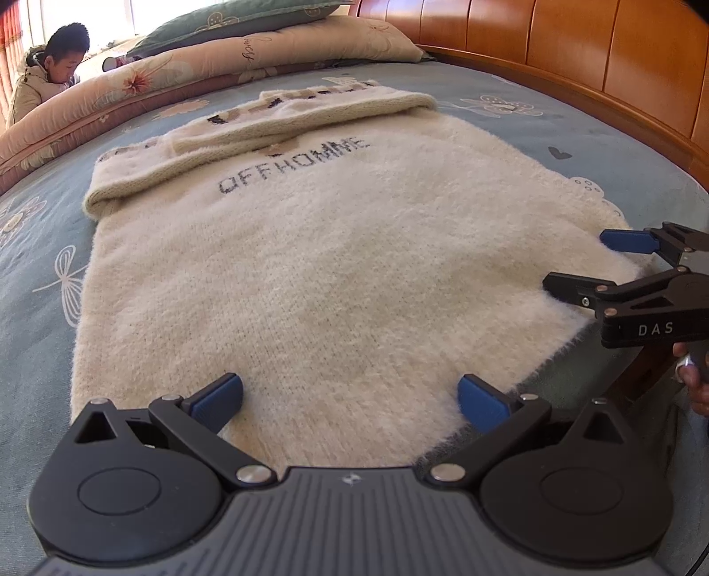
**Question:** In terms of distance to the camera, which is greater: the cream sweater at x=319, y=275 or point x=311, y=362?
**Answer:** The cream sweater at x=319, y=275, I'd say.

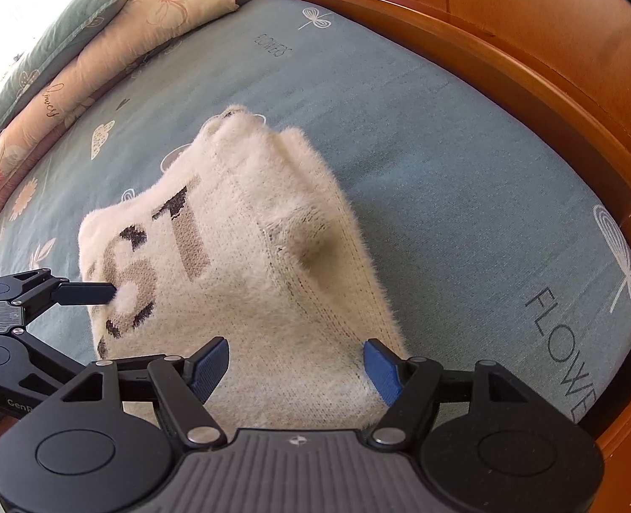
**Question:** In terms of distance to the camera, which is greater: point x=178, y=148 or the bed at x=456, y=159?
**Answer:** Point x=178, y=148, I'd say.

